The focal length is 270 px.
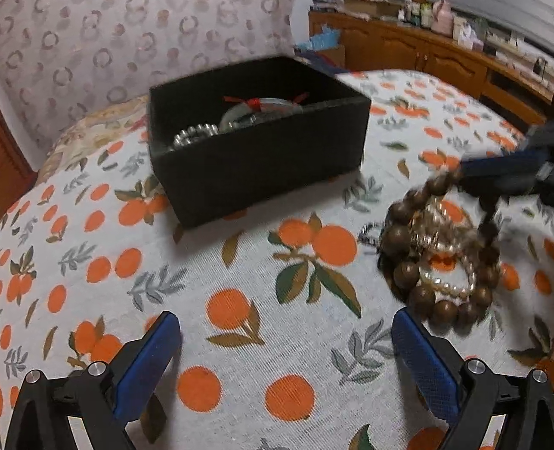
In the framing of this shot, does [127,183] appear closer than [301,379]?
No

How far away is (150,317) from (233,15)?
6.991 ft

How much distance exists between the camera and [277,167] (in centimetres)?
15.2

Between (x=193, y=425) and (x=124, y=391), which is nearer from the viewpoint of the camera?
(x=124, y=391)

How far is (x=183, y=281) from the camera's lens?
13.5 centimetres

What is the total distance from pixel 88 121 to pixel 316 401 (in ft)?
4.557

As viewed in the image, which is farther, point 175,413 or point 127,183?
point 127,183

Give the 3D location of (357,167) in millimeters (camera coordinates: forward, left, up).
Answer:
(184, -58, 42)

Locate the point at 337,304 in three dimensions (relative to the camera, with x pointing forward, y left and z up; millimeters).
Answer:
(121, -29, -38)

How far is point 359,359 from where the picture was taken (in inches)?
4.06

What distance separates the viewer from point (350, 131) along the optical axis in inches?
5.98

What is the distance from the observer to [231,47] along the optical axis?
5.520 ft

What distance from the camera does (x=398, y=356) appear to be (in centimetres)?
10.1

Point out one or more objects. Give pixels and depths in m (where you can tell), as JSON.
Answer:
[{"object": "silver bead bracelet", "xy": [197, 134]}, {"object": "black box", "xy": [261, 159], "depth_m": 0.142}, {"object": "brown wooden bead bracelet", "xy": [403, 241]}, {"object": "wooden cabinet", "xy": [416, 52], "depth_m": 1.103}, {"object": "pearl bracelet", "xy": [446, 284]}, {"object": "patterned headboard", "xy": [136, 9]}]

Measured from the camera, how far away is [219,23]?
1.502m

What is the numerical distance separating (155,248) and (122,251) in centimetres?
2.6

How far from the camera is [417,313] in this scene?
0.112m

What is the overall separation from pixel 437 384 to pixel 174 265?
0.456ft
